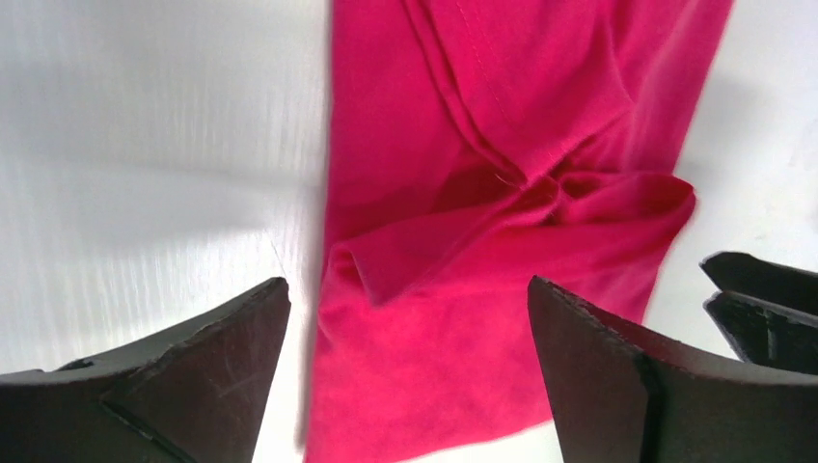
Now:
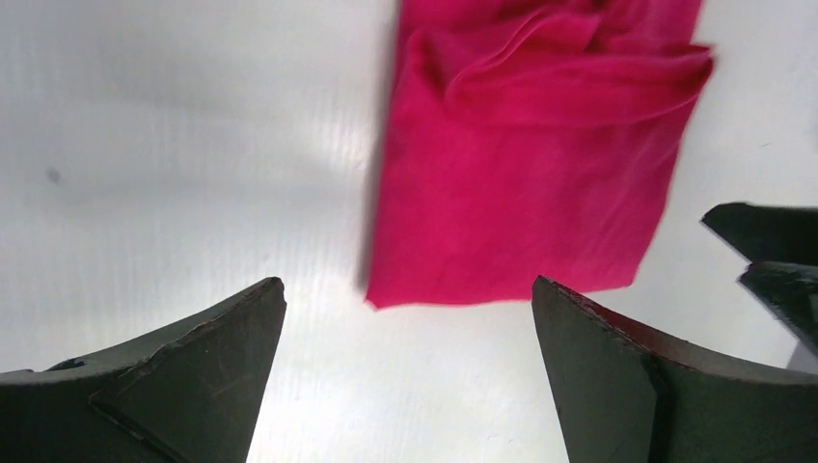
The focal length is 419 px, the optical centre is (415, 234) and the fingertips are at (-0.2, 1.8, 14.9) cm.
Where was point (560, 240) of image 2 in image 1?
[519, 385]
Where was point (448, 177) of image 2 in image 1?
[387, 353]
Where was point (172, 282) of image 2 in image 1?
out of view
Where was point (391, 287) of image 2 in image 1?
[329, 460]
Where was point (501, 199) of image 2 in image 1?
[449, 360]
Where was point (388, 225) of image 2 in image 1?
[321, 407]
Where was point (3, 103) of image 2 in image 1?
out of view
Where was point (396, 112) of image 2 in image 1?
[323, 308]
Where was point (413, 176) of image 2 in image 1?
[346, 361]
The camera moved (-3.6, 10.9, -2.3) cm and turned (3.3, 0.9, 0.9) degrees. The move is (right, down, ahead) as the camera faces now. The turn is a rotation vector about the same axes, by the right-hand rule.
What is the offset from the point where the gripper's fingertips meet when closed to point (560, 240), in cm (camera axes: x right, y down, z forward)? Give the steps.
Match in image 1: (519, 385)
Lens distortion: small
Without the rotation = (519, 385) rotated by (-3.3, -0.9, -0.9) degrees = (517, 411)
Disparity in y = 411 - 240 = 171 px
Pixels from centre = 411 - 234 = 177 px
Depth = (focal length · move down - pixels from centre · move ahead) / disparity = (419 · 10.9 - 177 · (-2.3)) / 171 = (4567.1 - (-407.1)) / 171 = 4974.2 / 171 = 29.1 cm
Right of the camera ≈ 10.2 cm
Down from the camera ≈ 0.5 cm
Offset = (right, down, depth) - fingertips = (10.2, 0.5, 29.1) - (-0.2, 1.8, 14.9) = (10.4, -1.3, 14.2) cm
Would the fingertips close on that exact spot? no
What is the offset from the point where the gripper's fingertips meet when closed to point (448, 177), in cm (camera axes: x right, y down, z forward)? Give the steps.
Match in image 1: (387, 353)
Lens distortion: small
Without the rotation = (387, 353) rotated by (-3.3, -0.9, -0.9) degrees = (382, 380)
Disparity in y = 380 - 177 = 203 px
Pixels from centre = 380 - 234 = 146 px
Depth = (focal length · move down - pixels from centre · move ahead) / disparity = (419 · 10.9 - 146 · (-2.3)) / 203 = (4567.1 - (-335.8)) / 203 = 4902.9 / 203 = 24.2 cm
Right of the camera = (x - centre x) · depth / focal length = (448 - 415) · 24.2 / 419 = 1.9 cm
Down from the camera = (y - centre y) · depth / focal length = (177 - 234) · 24.2 / 419 = -3.3 cm
Offset = (right, down, depth) - fingertips = (1.9, -3.3, 24.2) - (-0.2, 1.8, 14.9) = (2.1, -5.1, 9.3) cm
Would the fingertips close on that exact spot? no
